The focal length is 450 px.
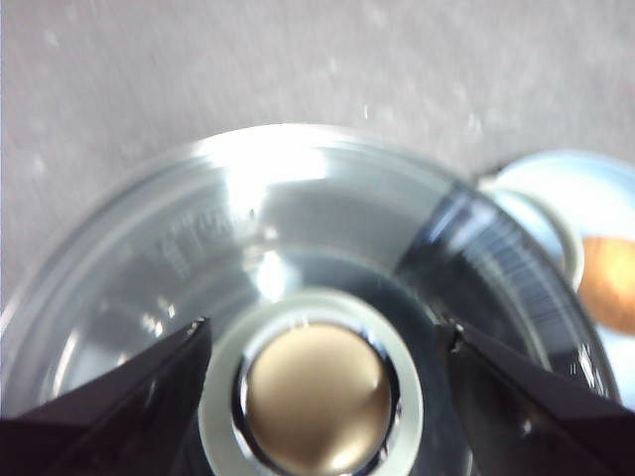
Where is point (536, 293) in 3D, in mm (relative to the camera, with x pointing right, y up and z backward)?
(95, -24, -203)

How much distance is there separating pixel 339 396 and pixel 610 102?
1.403 ft

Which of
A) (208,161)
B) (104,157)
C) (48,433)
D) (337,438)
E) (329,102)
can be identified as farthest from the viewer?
(329,102)

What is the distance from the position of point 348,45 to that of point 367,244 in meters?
0.261

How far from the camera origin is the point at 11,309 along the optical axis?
173 millimetres

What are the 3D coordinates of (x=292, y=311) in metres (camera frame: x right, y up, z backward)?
(-0.010, -0.022, -0.136)

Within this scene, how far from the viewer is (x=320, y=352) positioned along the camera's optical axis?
0.127 metres

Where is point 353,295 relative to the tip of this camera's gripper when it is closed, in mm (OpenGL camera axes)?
(15, -2, -97)

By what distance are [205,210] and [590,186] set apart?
0.325 metres

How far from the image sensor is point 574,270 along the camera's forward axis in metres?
0.222

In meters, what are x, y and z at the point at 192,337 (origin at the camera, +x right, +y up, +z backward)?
(-0.034, -0.025, -0.116)

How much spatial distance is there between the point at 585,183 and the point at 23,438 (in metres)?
0.413

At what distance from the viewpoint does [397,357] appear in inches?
5.34

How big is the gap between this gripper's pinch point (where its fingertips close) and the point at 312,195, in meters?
0.100

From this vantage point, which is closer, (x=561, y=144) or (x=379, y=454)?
(x=379, y=454)

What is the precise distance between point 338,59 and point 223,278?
0.267 metres

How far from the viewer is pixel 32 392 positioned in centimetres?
17.9

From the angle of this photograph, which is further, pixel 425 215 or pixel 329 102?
pixel 329 102

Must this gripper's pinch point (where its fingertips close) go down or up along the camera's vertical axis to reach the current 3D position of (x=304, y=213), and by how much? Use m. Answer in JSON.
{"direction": "up", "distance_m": 0.039}

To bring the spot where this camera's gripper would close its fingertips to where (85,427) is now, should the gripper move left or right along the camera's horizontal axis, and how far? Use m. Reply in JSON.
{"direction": "left", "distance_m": 0.040}

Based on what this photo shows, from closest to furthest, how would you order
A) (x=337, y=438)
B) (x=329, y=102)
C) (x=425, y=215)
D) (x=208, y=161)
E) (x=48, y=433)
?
(x=48, y=433)
(x=337, y=438)
(x=208, y=161)
(x=425, y=215)
(x=329, y=102)

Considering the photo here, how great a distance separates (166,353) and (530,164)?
0.344 metres

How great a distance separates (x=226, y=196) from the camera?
20.7cm

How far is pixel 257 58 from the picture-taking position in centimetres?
40.5

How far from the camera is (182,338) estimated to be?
114mm

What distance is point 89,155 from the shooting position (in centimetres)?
35.6

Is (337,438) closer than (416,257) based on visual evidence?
Yes
